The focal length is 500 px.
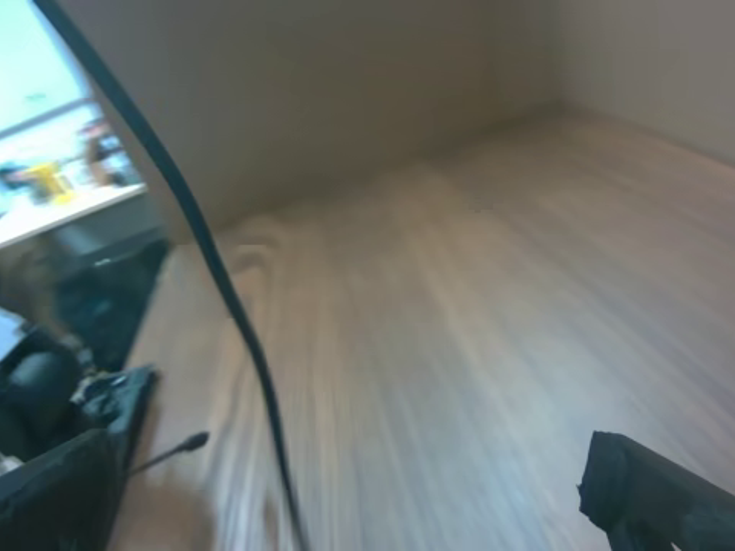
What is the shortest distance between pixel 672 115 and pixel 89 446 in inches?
29.76

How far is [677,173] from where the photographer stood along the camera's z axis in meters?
0.602

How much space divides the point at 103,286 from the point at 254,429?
205.1cm

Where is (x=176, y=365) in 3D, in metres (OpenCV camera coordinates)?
(-0.239, 0.112, 0.617)

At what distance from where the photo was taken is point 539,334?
0.463 meters

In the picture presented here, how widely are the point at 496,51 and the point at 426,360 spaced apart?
0.619m

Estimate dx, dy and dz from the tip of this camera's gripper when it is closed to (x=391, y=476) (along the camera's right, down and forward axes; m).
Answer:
(0.020, 0.124, 0.295)

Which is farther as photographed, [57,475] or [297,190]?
[297,190]

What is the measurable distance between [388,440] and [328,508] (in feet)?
0.239

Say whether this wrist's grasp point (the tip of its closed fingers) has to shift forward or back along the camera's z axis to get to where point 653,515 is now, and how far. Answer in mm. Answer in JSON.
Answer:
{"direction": "back", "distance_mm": 18}

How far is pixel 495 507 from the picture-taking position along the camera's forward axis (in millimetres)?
345

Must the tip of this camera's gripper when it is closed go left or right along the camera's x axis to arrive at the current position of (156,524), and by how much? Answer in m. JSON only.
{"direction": "left", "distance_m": 0.182}

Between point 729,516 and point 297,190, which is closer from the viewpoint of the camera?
point 729,516

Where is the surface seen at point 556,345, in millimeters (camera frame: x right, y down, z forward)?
(169, 62, 446)

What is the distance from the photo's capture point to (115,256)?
2.372 m

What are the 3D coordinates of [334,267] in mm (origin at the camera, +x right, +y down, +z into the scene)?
(-46, -12, 688)

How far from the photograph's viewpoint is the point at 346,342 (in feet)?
1.791

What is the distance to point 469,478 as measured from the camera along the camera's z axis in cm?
36.8

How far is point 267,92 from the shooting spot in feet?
2.727

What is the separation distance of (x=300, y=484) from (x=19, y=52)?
245.9 centimetres

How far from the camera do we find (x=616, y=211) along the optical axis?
57.9cm

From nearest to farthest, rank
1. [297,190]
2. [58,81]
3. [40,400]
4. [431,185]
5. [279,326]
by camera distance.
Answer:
[40,400] → [279,326] → [431,185] → [297,190] → [58,81]

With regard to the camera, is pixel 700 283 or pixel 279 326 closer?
pixel 700 283

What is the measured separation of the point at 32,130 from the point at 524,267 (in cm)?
245.5

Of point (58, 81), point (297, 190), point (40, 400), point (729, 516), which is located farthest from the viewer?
point (58, 81)

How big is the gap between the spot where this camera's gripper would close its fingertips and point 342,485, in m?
0.332

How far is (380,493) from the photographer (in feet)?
1.253
